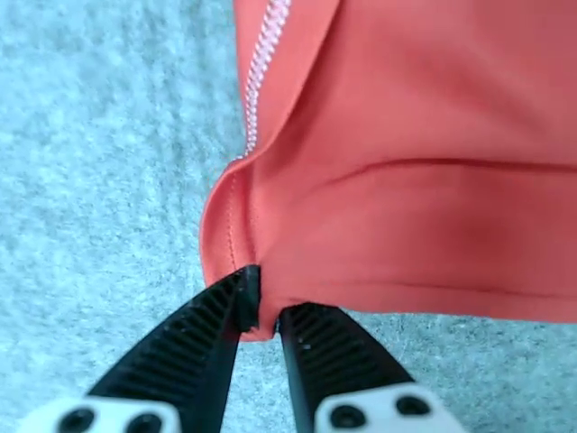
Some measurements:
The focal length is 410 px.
Is point (135, 291) more distant from the camera than 90 millimeters? -> yes
Give me the direct distance from point (314, 144) to point (135, 291). A rough figure will do. -> 93 millimeters
distance from camera to point (211, 246)? A rough figure will do. -> 147 millimeters
I want to know how far point (501, 204) is from the camera. A rough figure will do. -> 142 millimeters
Find the distance between point (171, 175) and the camera. A rough figure will do. -> 146 millimeters
distance point (283, 115) and point (501, 204)
A rough figure will do. -> 82 millimeters
